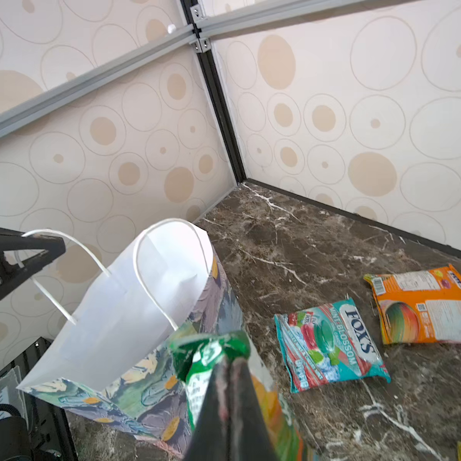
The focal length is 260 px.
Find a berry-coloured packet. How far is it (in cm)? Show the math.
Pixel: (327, 344)
Endpoints: (284, 358), (372, 339)
Apparent size = sqrt((372 - 284)^2 + (358 - 339)^2) = 90 px
Physical size: about 14.3 cm
Depth = focal length * physical size / apparent size = 260 * 14.3 / 90 = 41.3 cm
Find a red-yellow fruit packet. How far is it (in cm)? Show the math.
Pixel: (431, 309)
Endpoints: (427, 270), (435, 342)
Apparent size = sqrt((435 - 427)^2 + (342 - 270)^2) = 72 px
Physical size: about 11.6 cm
Depth = focal length * physical size / apparent size = 260 * 11.6 / 72 = 41.9 cm
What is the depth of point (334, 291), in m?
0.52
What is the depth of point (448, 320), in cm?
40.0
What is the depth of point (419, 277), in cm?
45.3
